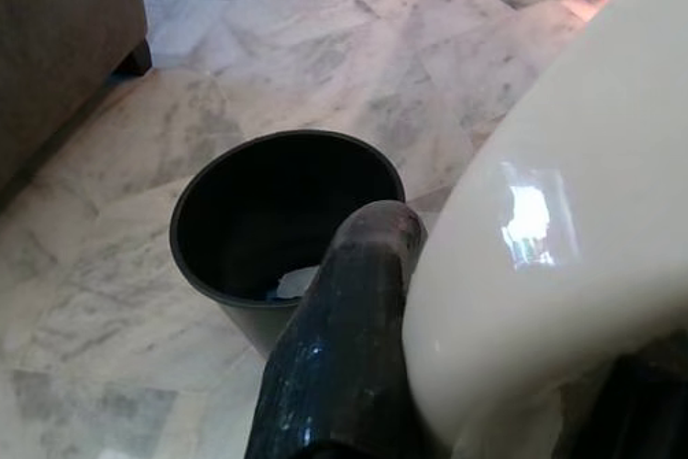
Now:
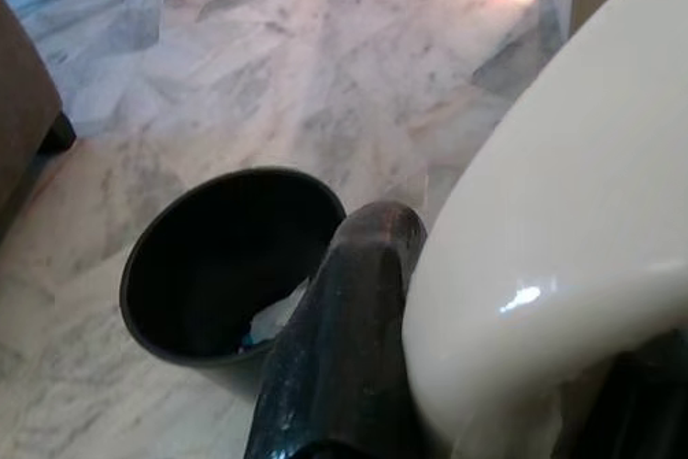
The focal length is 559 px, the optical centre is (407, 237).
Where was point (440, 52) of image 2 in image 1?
[519, 66]
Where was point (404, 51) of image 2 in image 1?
[484, 57]
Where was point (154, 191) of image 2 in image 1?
[213, 134]
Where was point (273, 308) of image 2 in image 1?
[302, 272]
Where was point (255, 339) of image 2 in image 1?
[281, 295]
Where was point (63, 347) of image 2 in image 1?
[96, 260]
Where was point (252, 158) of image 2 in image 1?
[315, 124]
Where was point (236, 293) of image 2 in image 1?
[274, 248]
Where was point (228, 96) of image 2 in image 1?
[303, 61]
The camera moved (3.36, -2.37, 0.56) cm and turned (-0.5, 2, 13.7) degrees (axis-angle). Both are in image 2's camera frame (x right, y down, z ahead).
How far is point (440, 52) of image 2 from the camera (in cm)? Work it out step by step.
Same point in image 1: (519, 66)
Lens distortion: small
Without the rotation = (519, 66) rotated by (0.5, -2, -13.7) degrees = (455, 42)
Disparity in x = 455 - 440 = 15 px
Pixels from centre = 455 - 407 = 48 px
Depth = (focal length * move right - pixels from centre * move ahead) / disparity = (559 * 3.36 - 48 * 0.56) / 15 = (1878.24 - 26.88) / 15 = 1851.36 / 15 = 123.4 cm
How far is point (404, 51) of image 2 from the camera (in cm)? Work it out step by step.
Same point in image 1: (484, 57)
Lens distortion: small
Without the rotation = (484, 57) rotated by (0.5, -2, -13.7) degrees = (419, 41)
Disparity in x = 419 - 404 = 15 px
Pixels from centre = 419 - 407 = 12 px
Depth = (focal length * move right - pixels from centre * move ahead) / disparity = (559 * 3.36 - 12 * 0.56) / 15 = (1878.24 - 6.72) / 15 = 1871.52 / 15 = 124.8 cm
